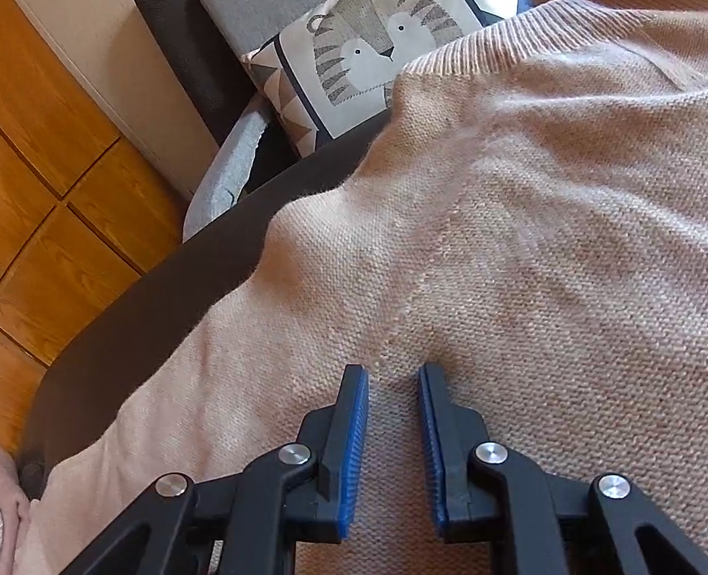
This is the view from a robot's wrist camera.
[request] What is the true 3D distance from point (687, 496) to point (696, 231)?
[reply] 7.4 cm
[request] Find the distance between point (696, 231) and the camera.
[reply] 8.4 cm
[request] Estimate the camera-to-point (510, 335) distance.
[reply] 10.9 cm
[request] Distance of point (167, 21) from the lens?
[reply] 72.5 cm
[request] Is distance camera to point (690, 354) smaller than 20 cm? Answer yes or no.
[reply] yes
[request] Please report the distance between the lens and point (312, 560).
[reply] 9.9 cm
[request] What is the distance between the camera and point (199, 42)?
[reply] 74.9 cm
